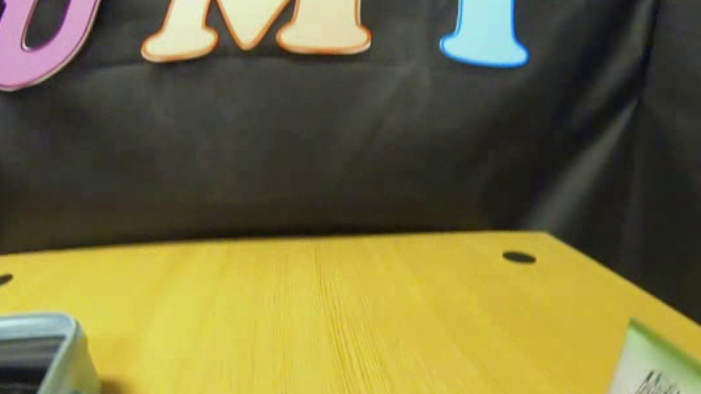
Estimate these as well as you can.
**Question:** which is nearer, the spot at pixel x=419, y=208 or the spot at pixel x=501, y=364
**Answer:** spot at pixel x=501, y=364

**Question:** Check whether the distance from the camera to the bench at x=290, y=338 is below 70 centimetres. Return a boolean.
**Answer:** True

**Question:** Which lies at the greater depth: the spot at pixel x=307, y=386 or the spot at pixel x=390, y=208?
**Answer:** spot at pixel x=390, y=208

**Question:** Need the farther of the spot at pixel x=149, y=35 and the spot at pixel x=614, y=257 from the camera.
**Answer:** spot at pixel x=614, y=257

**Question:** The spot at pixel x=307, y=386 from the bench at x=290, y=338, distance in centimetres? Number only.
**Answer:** 8.1

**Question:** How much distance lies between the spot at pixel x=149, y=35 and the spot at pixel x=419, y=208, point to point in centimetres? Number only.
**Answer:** 57.3

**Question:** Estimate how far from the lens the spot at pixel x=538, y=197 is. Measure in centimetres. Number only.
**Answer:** 75.5

